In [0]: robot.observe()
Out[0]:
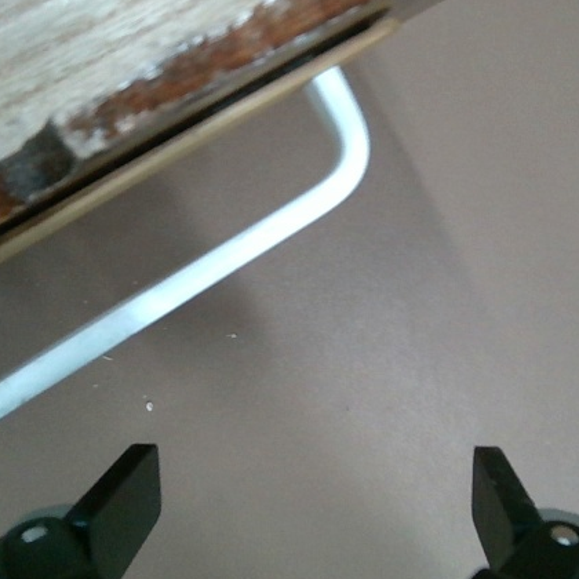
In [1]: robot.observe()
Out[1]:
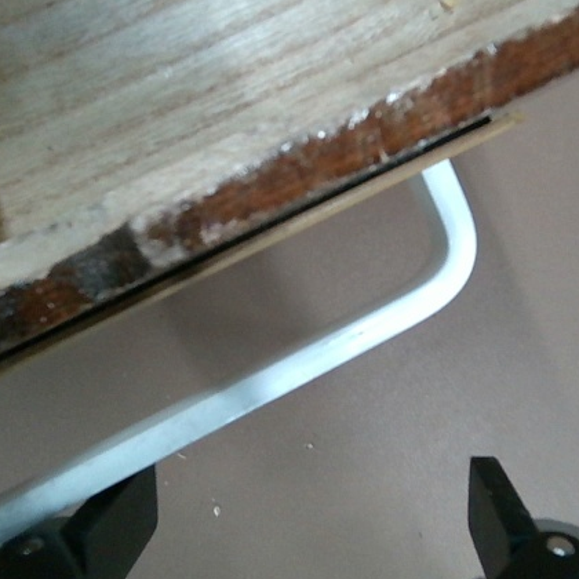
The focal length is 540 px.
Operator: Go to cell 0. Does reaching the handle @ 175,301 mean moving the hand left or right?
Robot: left
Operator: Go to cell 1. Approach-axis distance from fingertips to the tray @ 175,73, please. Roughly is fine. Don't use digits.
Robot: three centimetres
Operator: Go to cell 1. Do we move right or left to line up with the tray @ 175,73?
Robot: left
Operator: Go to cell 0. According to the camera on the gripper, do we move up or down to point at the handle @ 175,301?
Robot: up
